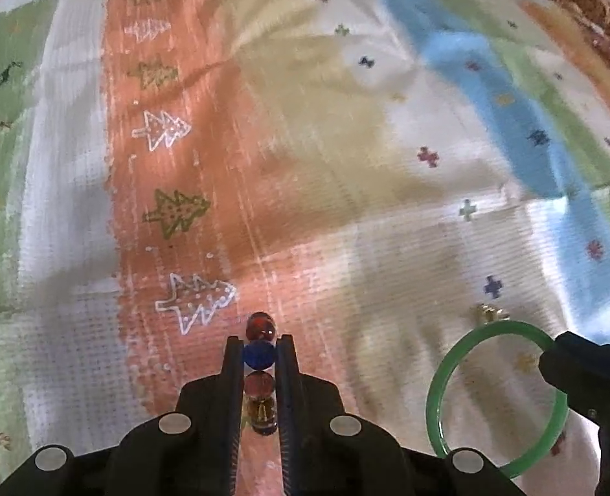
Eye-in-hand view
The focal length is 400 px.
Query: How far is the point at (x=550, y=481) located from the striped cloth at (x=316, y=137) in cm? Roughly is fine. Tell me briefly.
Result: It's about 29 centimetres.
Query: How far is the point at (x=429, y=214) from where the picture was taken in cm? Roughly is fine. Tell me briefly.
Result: I'd say 26 centimetres.
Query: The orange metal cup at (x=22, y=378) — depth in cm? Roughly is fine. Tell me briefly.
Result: No orange metal cup in view, so I can't say.
